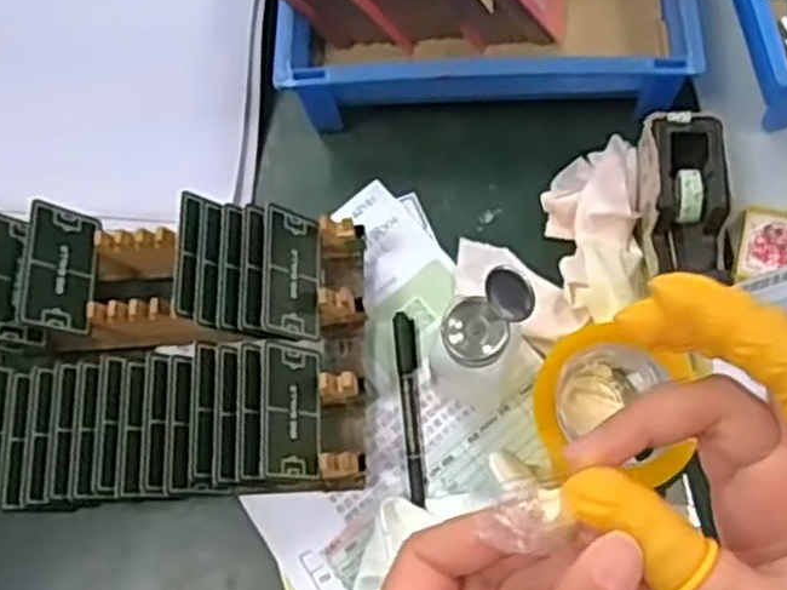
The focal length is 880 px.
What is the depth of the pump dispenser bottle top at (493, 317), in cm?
51.1
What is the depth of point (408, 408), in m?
0.62
